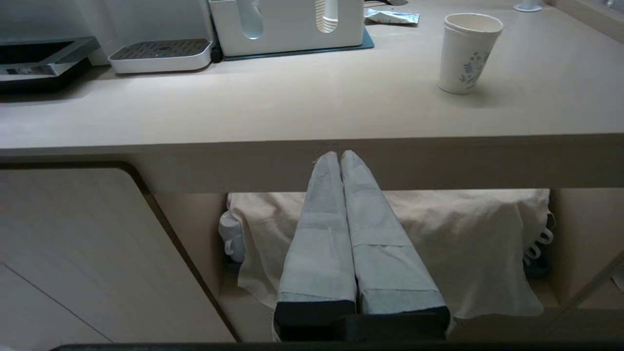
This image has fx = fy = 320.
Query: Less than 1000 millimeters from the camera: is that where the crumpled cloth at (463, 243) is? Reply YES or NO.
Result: YES
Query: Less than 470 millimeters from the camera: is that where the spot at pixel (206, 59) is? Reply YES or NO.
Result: NO
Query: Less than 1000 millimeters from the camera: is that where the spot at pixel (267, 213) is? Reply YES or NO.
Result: YES
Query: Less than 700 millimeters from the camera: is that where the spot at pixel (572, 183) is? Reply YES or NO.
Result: YES
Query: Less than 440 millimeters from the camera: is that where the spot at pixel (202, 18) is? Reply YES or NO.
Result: NO
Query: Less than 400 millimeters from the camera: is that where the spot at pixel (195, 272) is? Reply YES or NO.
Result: NO
